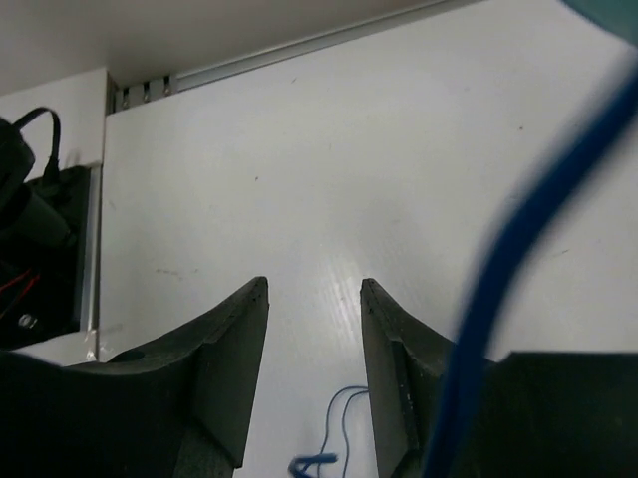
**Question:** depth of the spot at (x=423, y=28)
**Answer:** About 50.6 cm.

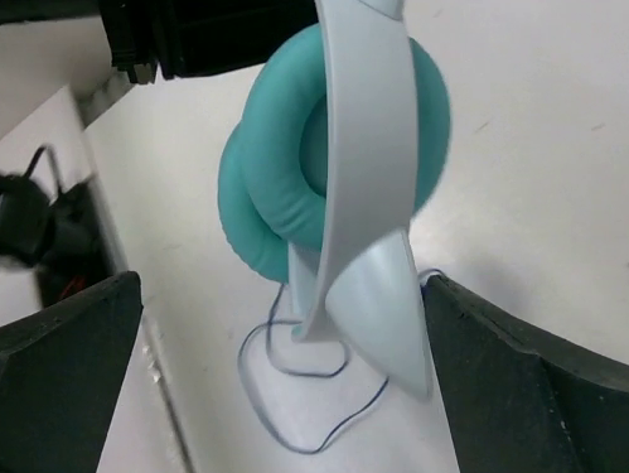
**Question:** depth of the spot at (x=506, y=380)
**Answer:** About 9.3 cm.

